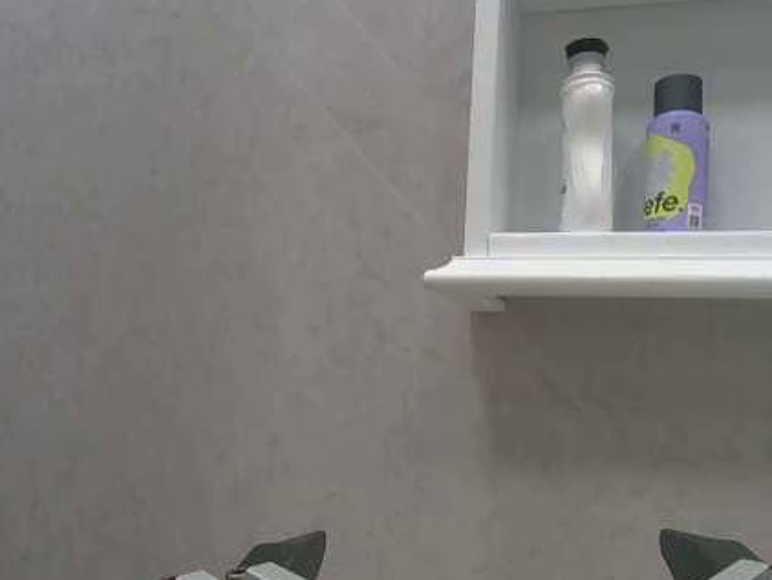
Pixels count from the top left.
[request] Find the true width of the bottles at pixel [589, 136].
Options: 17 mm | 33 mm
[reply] 33 mm
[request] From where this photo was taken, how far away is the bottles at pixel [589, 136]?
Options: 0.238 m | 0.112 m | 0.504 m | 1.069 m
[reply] 0.504 m
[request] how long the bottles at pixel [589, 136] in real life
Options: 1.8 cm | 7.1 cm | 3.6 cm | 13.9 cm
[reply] 13.9 cm
